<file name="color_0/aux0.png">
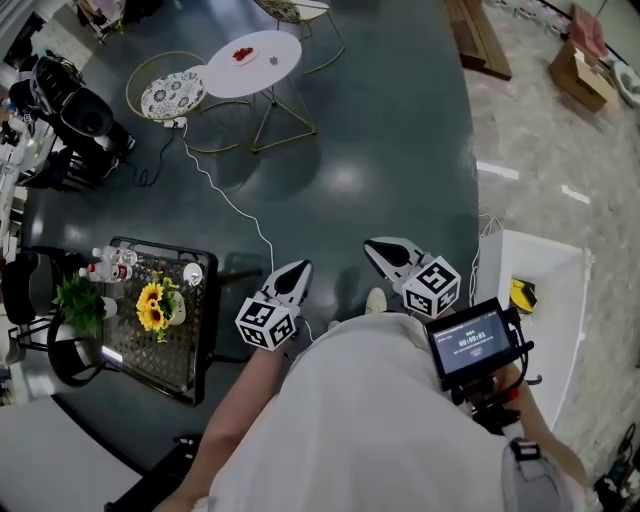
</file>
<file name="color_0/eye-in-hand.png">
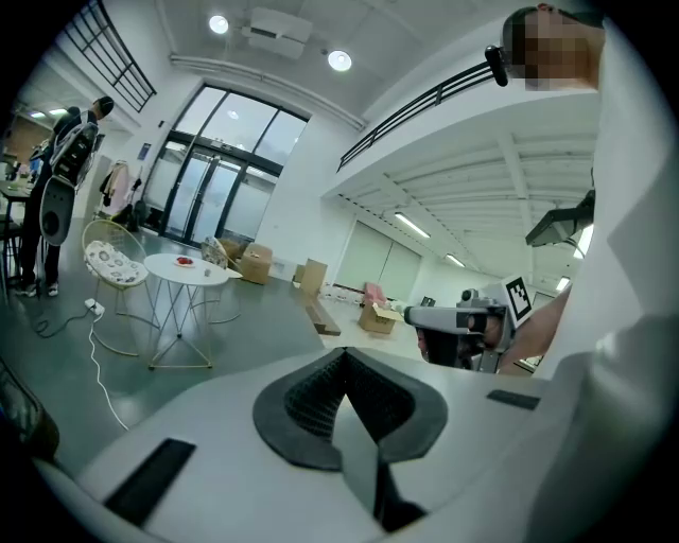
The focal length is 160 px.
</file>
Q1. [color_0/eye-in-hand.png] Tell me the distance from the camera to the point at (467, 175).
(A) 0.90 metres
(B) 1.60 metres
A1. B

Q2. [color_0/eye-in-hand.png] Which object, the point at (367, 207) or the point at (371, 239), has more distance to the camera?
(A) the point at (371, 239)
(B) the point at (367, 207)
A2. A

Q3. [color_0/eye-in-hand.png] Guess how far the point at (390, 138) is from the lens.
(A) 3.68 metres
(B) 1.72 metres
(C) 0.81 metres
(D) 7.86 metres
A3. B

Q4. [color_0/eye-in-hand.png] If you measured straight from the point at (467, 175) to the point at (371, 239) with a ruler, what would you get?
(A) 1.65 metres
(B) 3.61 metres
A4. B

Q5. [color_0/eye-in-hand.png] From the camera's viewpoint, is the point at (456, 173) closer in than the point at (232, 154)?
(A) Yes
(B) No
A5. A

